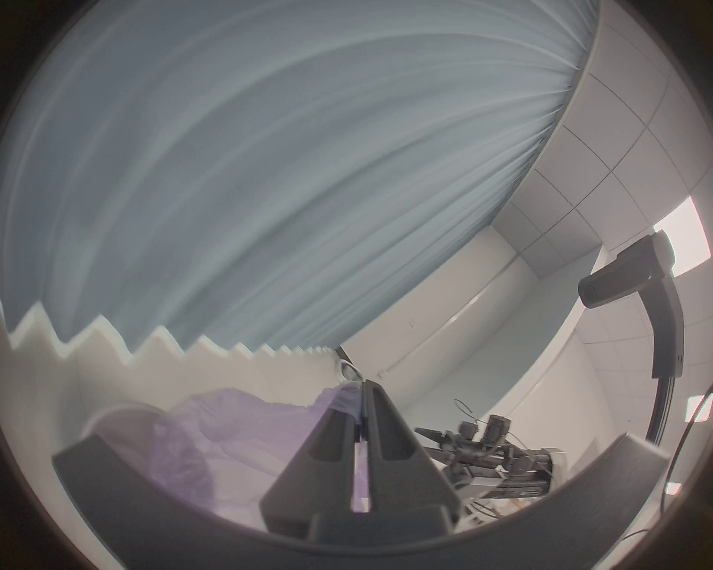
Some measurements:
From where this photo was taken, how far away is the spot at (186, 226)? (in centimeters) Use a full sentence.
The range from the camera to the spot at (186, 226) is 27.9 centimeters.
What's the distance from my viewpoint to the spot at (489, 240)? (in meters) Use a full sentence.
In camera coordinates, the spot at (489, 240) has a depth of 2.185 meters.
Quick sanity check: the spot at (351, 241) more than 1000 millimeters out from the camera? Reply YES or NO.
NO
